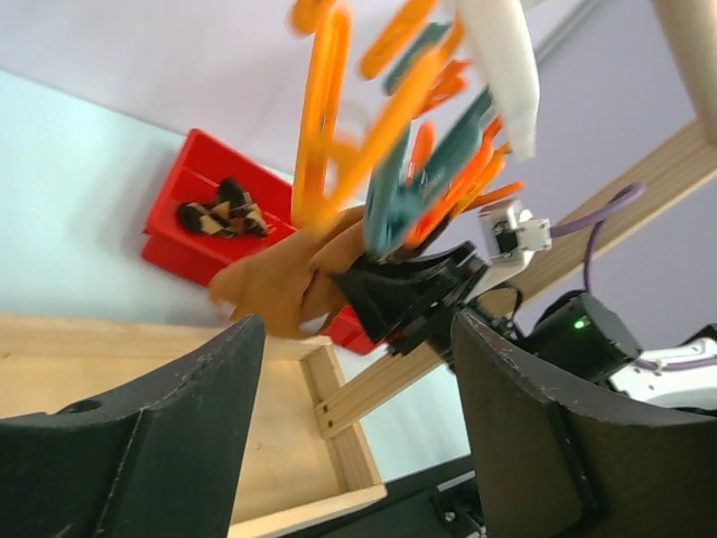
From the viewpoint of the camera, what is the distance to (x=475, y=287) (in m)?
0.331

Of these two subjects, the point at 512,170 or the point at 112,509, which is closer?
the point at 112,509

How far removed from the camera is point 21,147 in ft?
1.934

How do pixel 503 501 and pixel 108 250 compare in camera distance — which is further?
pixel 108 250

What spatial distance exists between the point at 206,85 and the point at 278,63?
139mm

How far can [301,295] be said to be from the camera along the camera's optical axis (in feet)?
1.278

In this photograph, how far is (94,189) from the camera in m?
0.626

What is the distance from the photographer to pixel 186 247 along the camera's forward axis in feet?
1.896

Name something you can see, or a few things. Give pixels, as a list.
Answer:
- pegs [332,112]

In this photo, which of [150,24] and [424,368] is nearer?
[424,368]

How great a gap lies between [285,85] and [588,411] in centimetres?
91.6

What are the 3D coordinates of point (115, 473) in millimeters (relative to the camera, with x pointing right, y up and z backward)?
(-36, -30, -64)

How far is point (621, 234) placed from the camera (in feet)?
1.283

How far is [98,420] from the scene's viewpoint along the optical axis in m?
0.067

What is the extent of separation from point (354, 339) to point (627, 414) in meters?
0.690

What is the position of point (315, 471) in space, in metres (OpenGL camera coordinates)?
(-0.065, -0.263, -0.573)

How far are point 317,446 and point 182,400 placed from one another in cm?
55.7

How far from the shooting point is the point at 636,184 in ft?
1.241
